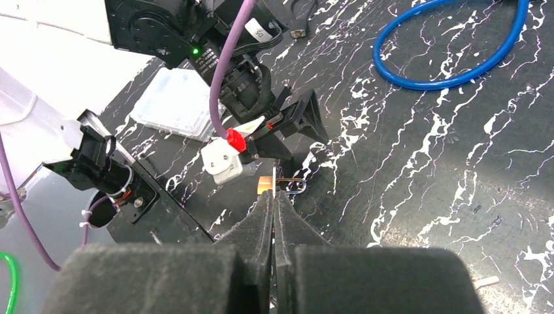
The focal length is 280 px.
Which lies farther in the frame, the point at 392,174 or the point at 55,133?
the point at 55,133

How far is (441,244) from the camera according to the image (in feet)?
1.045

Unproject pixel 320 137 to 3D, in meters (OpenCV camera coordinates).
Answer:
(0.057, -0.030, 0.379)

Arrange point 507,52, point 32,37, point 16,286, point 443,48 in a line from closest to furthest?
1. point 507,52
2. point 443,48
3. point 16,286
4. point 32,37

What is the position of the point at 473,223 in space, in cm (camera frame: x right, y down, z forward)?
(22.1, 7.1, 31.6)

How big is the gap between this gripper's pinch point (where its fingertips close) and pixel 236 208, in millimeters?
304

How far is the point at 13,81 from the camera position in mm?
350

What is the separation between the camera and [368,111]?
17.02 inches

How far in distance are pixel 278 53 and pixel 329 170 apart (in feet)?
0.943

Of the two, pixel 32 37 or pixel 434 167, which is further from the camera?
pixel 32 37

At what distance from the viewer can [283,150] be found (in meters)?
0.422

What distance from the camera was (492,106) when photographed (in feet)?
1.201

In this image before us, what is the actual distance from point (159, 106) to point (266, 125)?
0.362 meters

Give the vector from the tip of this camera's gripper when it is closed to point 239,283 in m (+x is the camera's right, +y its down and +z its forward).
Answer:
(0.002, 0.001, -0.107)

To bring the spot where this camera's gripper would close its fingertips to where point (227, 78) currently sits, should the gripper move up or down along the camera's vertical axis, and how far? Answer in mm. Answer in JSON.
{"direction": "up", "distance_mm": 108}

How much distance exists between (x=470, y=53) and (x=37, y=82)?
87.0cm

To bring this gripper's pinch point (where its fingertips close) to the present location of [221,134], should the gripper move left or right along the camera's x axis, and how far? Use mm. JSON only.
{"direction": "left", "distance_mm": 41}

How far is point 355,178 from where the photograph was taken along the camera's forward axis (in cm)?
39.2

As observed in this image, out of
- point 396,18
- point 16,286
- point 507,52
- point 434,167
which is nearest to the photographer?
point 434,167

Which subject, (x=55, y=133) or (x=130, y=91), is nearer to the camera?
(x=55, y=133)

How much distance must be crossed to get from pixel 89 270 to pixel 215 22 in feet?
0.938

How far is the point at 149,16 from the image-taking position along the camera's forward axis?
249 millimetres

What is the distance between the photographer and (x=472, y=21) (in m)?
0.435

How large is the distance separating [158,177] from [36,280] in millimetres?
306

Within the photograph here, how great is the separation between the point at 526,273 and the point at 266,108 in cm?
31.6

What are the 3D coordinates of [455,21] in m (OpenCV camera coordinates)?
(0.284, -0.219, 0.446)

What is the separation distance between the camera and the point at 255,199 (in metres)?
0.437
